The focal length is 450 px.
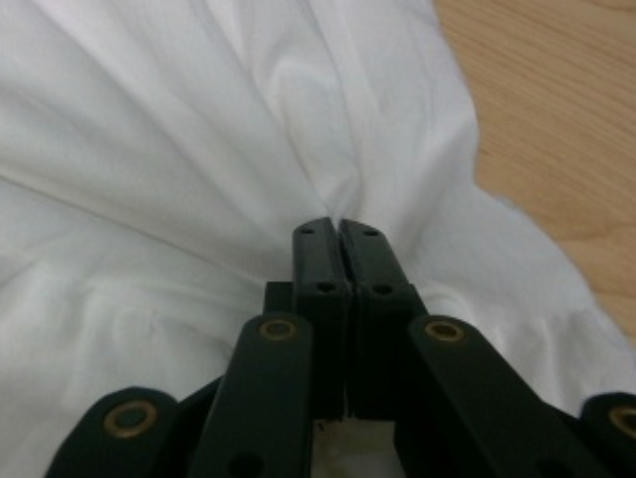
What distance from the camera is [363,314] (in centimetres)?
7.6

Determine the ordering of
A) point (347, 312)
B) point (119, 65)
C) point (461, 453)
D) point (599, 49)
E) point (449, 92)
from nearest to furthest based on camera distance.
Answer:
point (461, 453) < point (347, 312) < point (119, 65) < point (449, 92) < point (599, 49)

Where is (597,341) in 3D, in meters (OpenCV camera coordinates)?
(0.065, 0.024, 0.110)

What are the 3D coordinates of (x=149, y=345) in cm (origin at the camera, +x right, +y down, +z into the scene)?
(-3.4, 2.1, 8.9)

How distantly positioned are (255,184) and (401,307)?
1.81 inches

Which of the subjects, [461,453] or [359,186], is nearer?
[461,453]

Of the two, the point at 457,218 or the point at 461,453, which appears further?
the point at 457,218

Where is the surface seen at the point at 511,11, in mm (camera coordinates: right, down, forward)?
(69, -81, 165)

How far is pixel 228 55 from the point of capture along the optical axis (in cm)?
11.7

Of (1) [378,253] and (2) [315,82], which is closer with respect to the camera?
(1) [378,253]

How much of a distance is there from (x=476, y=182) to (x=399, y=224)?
2.9 cm

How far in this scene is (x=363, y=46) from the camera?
133 millimetres

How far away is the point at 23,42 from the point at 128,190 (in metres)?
0.04

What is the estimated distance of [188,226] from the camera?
0.10 meters

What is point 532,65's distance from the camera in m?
0.16

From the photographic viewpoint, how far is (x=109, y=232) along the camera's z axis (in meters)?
0.09

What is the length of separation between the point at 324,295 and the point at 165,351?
0.04 meters

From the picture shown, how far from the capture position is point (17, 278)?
8.7 cm

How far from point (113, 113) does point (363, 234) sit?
62 millimetres

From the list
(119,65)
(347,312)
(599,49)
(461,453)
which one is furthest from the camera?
(599,49)

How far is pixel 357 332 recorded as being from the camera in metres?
0.08

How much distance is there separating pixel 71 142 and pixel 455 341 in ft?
0.28

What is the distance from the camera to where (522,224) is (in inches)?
4.92
